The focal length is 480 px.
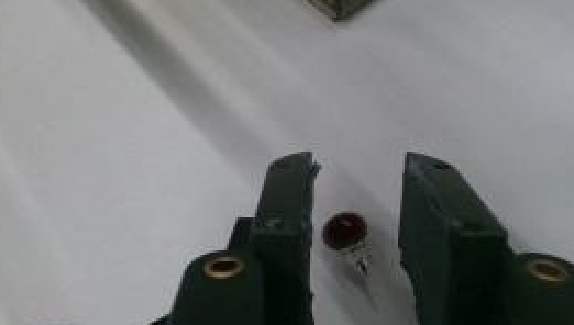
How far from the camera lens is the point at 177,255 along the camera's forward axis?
125 mm

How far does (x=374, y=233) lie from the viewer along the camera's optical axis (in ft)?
0.40

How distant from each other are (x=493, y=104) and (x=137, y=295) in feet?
0.36

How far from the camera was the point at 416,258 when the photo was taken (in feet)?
0.28

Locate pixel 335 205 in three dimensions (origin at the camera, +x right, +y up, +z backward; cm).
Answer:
(1.3, -1.1, -12.7)

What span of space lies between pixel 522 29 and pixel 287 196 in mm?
109

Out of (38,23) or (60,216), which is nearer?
(60,216)

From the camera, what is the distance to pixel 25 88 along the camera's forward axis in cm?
15.6

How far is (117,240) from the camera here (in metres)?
0.13

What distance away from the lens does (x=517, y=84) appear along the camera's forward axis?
13.7cm

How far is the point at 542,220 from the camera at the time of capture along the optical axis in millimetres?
119

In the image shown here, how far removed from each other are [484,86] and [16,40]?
15.5cm

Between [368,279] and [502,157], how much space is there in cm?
5.1

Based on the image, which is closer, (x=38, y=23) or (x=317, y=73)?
(x=317, y=73)

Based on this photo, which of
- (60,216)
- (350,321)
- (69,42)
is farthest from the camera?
(69,42)

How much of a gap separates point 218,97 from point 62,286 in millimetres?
67

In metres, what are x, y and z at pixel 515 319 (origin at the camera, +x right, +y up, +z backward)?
(0.029, -0.020, -0.060)

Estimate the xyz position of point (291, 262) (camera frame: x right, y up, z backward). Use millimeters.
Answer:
(1, -15, -73)

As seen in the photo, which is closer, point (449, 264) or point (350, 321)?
point (449, 264)

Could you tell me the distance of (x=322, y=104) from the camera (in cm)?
14.1

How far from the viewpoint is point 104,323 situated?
0.392 ft

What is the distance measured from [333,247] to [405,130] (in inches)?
1.58

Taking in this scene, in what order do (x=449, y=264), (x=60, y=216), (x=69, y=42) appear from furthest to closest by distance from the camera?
(x=69, y=42), (x=60, y=216), (x=449, y=264)
